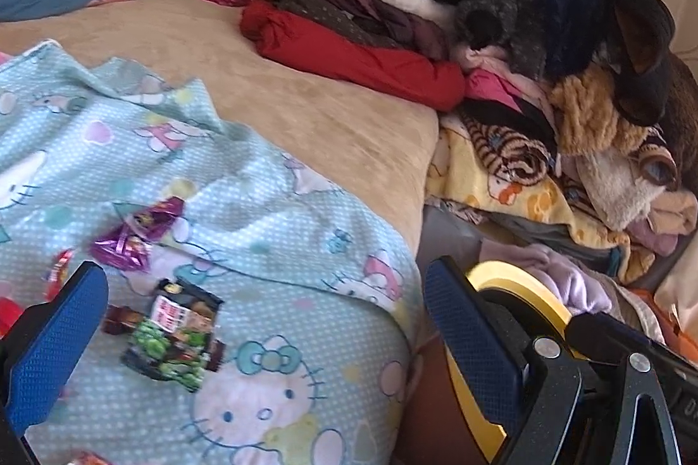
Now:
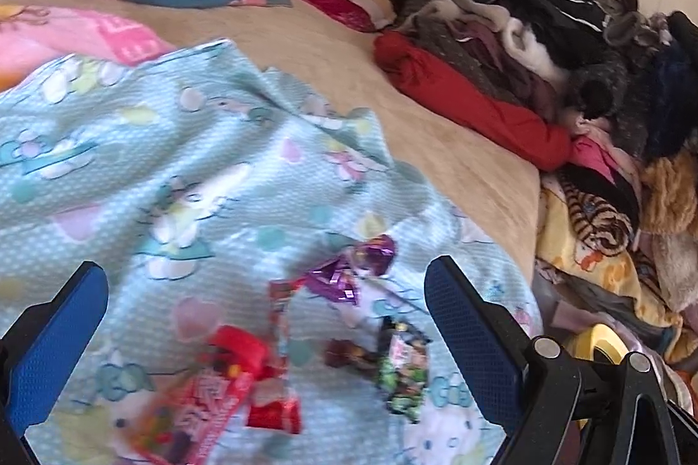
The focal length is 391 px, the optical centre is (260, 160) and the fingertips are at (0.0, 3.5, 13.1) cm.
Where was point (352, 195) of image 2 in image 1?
[161, 164]
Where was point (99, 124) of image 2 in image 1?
out of view
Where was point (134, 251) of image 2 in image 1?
out of view
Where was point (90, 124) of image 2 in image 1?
out of view
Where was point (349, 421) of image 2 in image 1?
[130, 389]
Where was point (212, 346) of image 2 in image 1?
out of view
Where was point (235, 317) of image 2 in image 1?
[23, 292]
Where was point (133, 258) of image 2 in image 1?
out of view
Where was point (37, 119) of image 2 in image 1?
out of view
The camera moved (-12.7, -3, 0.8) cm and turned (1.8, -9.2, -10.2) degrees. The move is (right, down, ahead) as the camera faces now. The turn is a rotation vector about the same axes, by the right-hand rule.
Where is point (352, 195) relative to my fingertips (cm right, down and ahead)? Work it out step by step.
In image 1: (161, 164)
Lens distortion: small
Corrected for the turn = (161, 164) rotated by (-1.8, 9.2, 10.2) degrees = (225, 164)
Shift in x = 225 − 352 = -127 px
Pixels from centre = 225 − 260 = -35 px
Depth = (focal length × move right − pixels from centre × move ahead) ÷ shift = (391 × (-12.7) − (-35) × 0.8) ÷ (-127) = (-4965.7 − (-28)) ÷ (-127) = -4937.7 ÷ (-127) = 38.9 cm
Right of the camera = (x − centre x) × depth ÷ focal length = (352 − 260) × 38.9 ÷ 391 = 9.2 cm
Down from the camera = (y − centre y) × depth ÷ focal length = (195 − 160) × 38.9 ÷ 391 = 3.5 cm
From the fingertips = (right, down, depth) − fingertips = (9.2, 3.5, 38.9) − (0.0, 3.5, 13.1) = (9.2, 0.0, 25.8) cm
Is that point where the fingertips would close? no
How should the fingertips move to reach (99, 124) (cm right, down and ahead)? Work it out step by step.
In image 1: out of view, so can't triangulate
Estimated depth ≈ 30.1 cm
Right of the camera ≈ -13.3 cm
Down from the camera ≈ -3.0 cm
From the fingertips = (right, down, depth) − fingertips = (-13.3, -3.0, 30.1) − (0.0, 3.5, 13.1) = (-13.3, -6.5, 17.0) cm
Is that point where the fingertips would close? no
